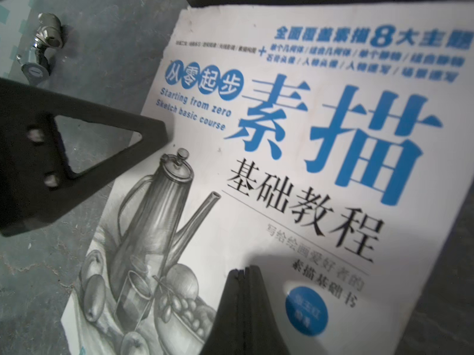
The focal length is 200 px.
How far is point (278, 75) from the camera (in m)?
0.111
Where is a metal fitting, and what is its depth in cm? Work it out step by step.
Location: (41, 45)
Edges: (26, 78), (57, 17)
Span in pixels = √((57 − 26)² + (78 − 17)²) = 68 px
True span ≈ 9.9 cm
Depth = focal length × true span / span in pixels = 200 × 9.9 / 68 = 29.1 cm
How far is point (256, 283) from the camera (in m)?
0.082
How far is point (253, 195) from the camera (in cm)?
10.8
